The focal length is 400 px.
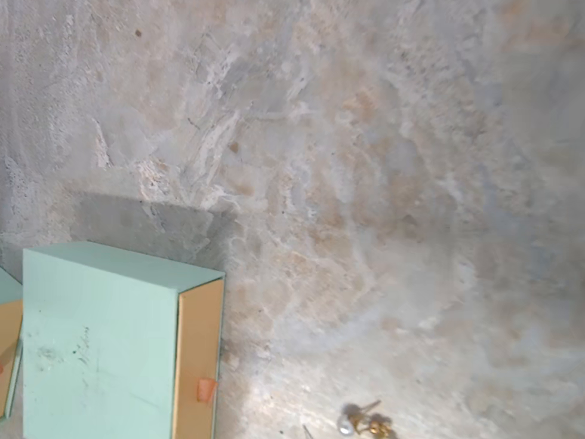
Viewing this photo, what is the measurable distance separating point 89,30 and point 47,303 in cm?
13.0

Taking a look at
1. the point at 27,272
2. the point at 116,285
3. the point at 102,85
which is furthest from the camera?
the point at 102,85

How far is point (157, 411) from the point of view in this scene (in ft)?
0.506

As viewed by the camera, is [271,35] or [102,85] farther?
[102,85]

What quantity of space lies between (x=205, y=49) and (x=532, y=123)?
0.423 ft

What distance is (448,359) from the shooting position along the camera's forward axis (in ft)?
0.482

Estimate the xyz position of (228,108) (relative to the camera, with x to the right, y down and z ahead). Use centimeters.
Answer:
(-2.9, -4.5, 17.5)

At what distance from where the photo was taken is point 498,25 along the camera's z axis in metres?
0.137

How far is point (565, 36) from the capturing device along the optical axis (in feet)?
0.431

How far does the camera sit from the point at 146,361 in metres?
0.155

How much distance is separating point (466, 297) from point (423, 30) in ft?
0.286

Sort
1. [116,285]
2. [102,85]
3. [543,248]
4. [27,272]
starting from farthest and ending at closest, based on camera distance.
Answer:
[102,85], [27,272], [116,285], [543,248]

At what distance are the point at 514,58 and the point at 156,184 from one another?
0.151m

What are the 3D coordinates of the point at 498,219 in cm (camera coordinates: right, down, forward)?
(6.7, 0.0, 14.0)

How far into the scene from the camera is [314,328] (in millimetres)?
165

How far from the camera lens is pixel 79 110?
0.687 feet

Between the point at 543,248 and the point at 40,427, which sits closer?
the point at 543,248

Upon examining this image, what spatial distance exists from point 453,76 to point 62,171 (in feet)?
0.652

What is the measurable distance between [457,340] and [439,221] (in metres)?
0.040

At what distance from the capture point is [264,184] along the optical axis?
0.171m

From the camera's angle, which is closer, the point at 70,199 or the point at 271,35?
the point at 271,35

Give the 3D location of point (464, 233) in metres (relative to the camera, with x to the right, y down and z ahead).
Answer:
(0.058, 0.005, 0.144)

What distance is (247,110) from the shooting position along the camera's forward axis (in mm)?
172
